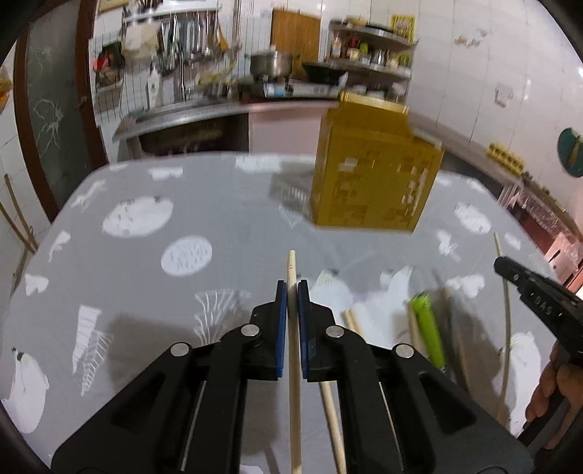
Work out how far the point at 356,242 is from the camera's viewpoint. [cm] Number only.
27.7

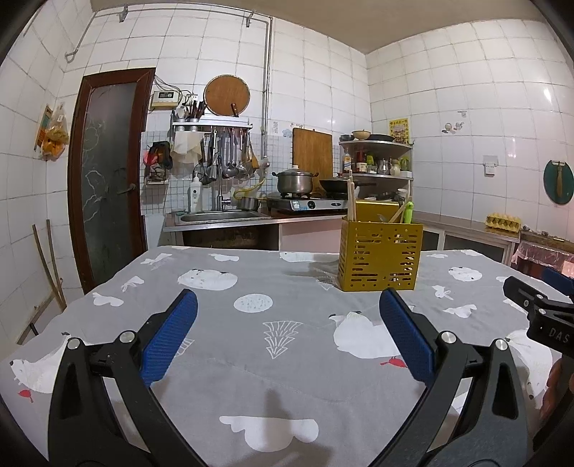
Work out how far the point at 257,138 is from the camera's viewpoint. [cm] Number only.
165.4

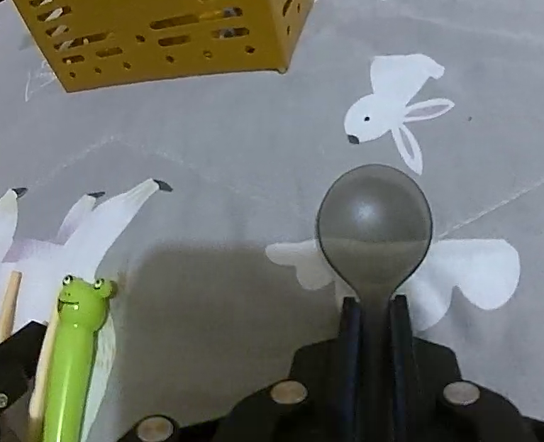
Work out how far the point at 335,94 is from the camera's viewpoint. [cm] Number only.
17.8

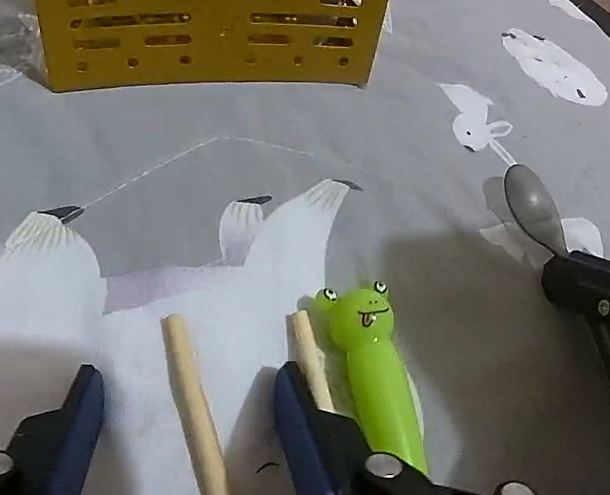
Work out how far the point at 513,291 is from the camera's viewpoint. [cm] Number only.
16.5

